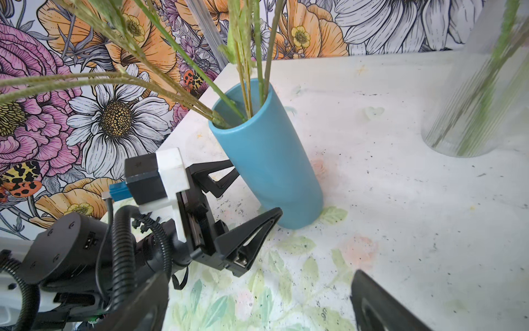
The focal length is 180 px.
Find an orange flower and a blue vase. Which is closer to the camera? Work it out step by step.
Orange flower: at (313, 36), depth ≈ 52.6 cm
Blue vase: at (261, 145), depth ≈ 17.6 cm
Depths: 17.6 < 52.6
Answer: blue vase
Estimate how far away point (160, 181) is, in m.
0.154
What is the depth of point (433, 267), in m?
0.227
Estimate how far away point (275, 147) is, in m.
0.185
